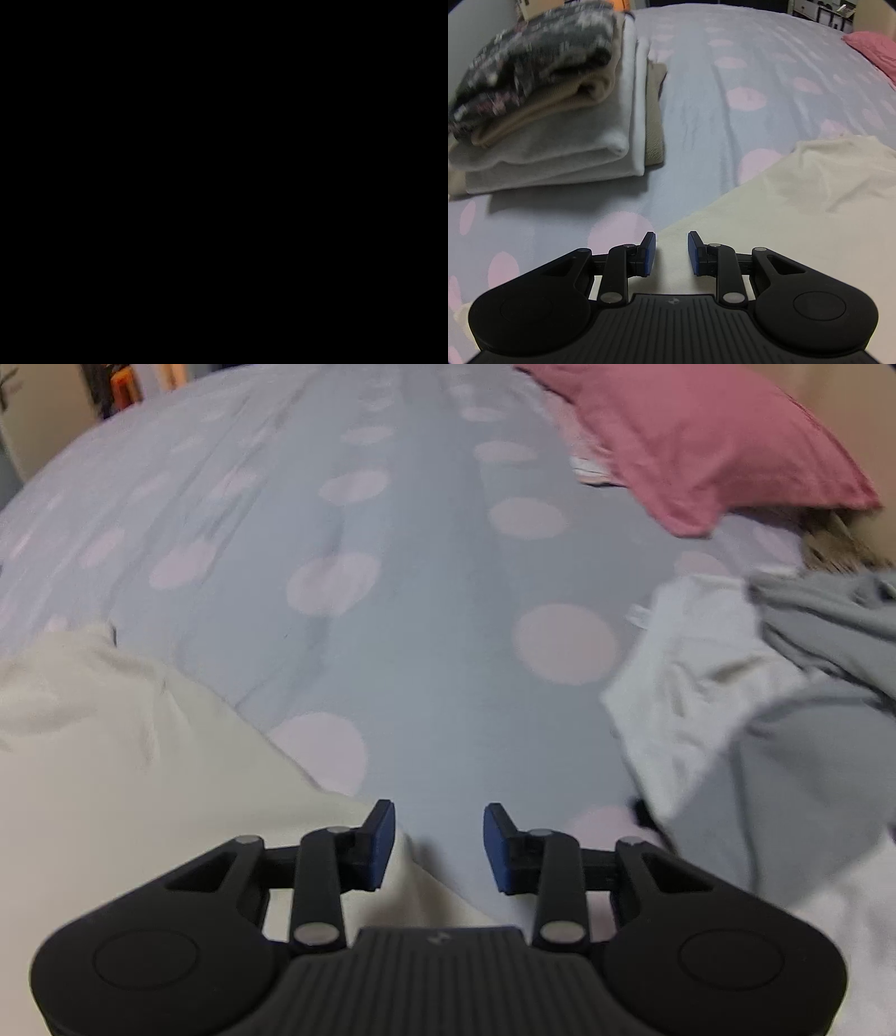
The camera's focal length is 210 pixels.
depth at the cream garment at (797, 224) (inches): 8
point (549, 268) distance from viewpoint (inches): 3
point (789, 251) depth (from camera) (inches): 7
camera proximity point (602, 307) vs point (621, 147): point (602, 307)
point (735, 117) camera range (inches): 11
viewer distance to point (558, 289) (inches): 2
